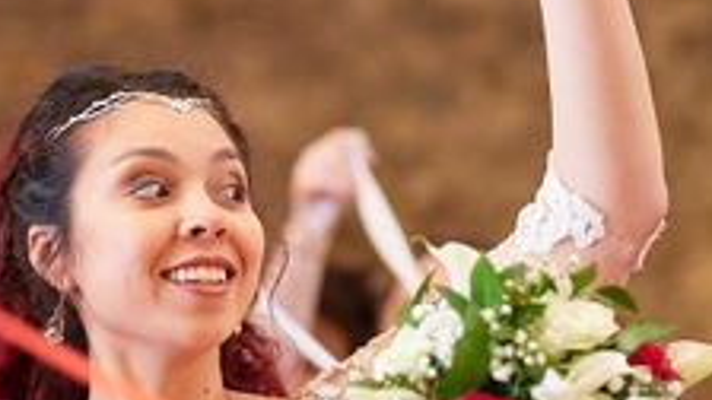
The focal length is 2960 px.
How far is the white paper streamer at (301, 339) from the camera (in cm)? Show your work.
Edge pixels: (262, 301), (331, 371)
True size ~ 10.9 cm
Size in the image = sqrt((331 - 262)**2 + (371 - 301)**2) = 98 px
Distance from the camera = focal length * true size / size in the image = 2960 * 10.9 / 98 = 329.2 cm
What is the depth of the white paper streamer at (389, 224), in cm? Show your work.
Edge pixels: (352, 156), (415, 290)
True size ~ 19.1 cm
Size in the image = sqrt((415 - 352)**2 + (290 - 156)**2) = 148 px
Distance from the camera = focal length * true size / size in the image = 2960 * 19.1 / 148 = 382.0 cm
